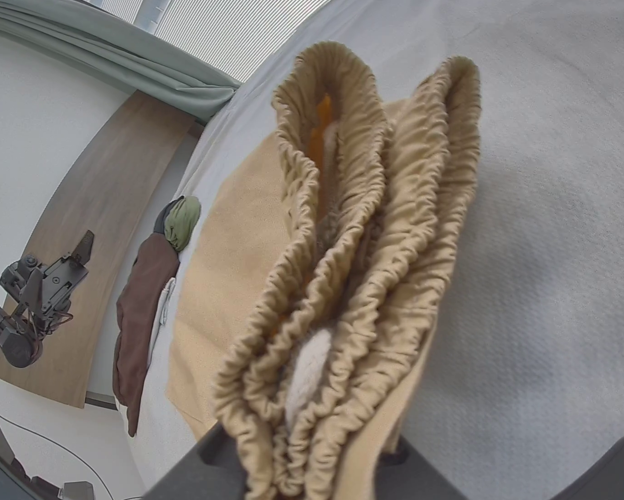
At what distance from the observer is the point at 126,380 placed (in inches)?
13.76

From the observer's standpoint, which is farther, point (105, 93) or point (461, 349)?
point (105, 93)

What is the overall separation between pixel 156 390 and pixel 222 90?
127.0 cm

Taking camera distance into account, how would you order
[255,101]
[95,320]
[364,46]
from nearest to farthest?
[364,46]
[255,101]
[95,320]

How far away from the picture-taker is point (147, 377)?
12.80 inches

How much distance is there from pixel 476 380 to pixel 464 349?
1.1 cm

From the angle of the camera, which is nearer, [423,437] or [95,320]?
[423,437]

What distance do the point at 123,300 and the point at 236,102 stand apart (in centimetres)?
75.2

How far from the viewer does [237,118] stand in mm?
547

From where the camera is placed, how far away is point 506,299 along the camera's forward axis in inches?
2.59

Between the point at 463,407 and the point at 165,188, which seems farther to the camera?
the point at 165,188

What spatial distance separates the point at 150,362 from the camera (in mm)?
342

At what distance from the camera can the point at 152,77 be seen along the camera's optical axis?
866 millimetres

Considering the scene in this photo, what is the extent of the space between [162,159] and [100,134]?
0.337m

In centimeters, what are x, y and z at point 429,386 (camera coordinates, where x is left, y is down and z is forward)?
(-4.3, 4.9, 7.3)

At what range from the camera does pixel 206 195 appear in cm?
45.3

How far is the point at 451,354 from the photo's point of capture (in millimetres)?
72

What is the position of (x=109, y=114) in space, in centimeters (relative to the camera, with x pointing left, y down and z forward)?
(101.3, -69.3, 84.7)

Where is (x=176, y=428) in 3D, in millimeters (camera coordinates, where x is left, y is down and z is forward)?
(144, 191, 190)

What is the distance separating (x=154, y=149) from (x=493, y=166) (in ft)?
4.303

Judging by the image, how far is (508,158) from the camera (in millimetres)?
79

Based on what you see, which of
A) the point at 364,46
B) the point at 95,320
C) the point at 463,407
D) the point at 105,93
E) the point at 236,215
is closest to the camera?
the point at 463,407

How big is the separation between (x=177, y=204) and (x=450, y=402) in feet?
1.851
